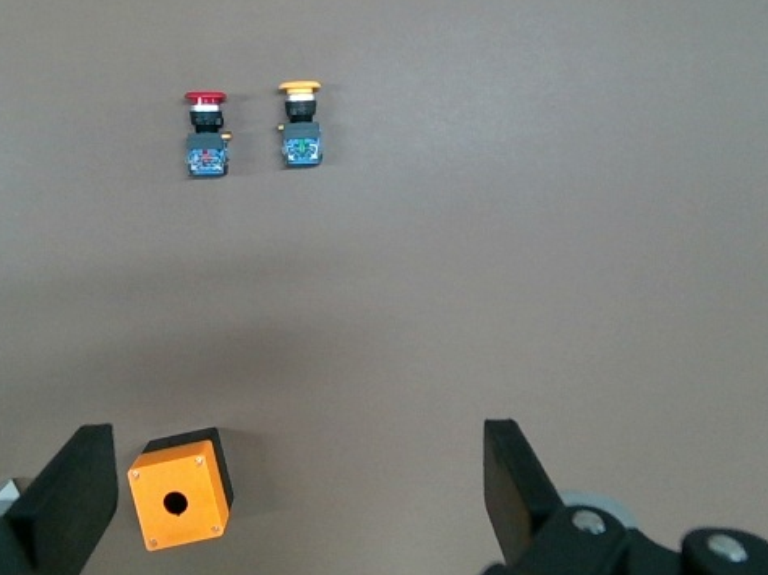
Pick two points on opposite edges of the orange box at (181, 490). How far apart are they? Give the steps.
True size ≈ 9.4 cm
Endpoints: (170, 438), (192, 541)
Size in the image = √((192 − 170)² + (541 − 438)²) = 105 px
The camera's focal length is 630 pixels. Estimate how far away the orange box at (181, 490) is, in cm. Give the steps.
Depth = focal length × true size ÷ size in the image = 630 × 9.4 ÷ 105 = 56.4 cm
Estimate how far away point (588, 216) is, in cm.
61.0
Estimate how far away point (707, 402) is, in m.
0.622
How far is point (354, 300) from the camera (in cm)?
61.5
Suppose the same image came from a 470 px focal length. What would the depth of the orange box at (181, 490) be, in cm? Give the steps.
Depth = focal length × true size ÷ size in the image = 470 × 9.4 ÷ 105 = 42.1 cm
